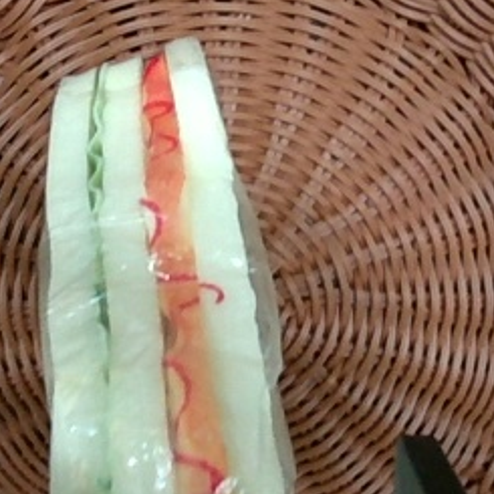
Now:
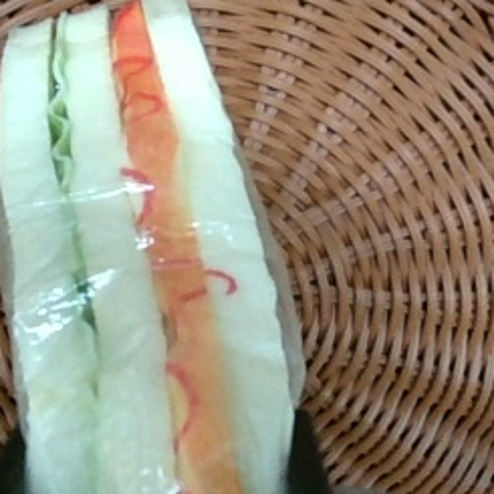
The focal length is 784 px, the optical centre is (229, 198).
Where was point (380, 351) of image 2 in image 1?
[377, 344]
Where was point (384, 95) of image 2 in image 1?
[378, 127]
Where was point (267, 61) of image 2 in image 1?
[280, 99]
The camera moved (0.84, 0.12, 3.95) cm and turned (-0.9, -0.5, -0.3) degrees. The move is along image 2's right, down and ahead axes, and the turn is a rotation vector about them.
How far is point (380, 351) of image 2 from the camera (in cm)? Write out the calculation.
In image 1: (377, 344)
Lens distortion: small
Without the rotation = (377, 344) rotated by (0.9, 0.5, 0.3) degrees = (383, 332)
Shift in y = 332 - 351 = -19 px
Pixels from centre = 332 - 198 = 134 px
Depth = (focal length * move down - pixels from centre * move ahead) / shift = (784 * 0.12 - 134 * 3.95) / (-19) = (94.08 - 529.3) / (-19) = -435.22 / (-19) = 22.9 cm
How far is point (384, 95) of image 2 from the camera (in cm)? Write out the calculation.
In image 1: (378, 127)
Lens distortion: small
Without the rotation = (378, 127) rotated by (0.9, 0.5, 0.3) degrees = (386, 115)
Shift in y = 115 - 95 = 20 px
Pixels from centre = 115 - 198 = -83 px
Depth = (focal length * move down - pixels from centre * move ahead) / shift = (784 * 0.12 - (-83) * 3.95) / 20 = (94.08 - (-327.85)) / 20 = 421.93 / 20 = 21.1 cm
